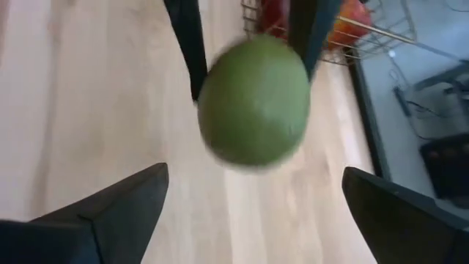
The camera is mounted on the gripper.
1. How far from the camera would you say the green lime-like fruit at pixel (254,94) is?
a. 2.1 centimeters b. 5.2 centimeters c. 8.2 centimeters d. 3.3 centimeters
c.
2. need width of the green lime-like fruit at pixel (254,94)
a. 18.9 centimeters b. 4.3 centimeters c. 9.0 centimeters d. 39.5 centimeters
b.
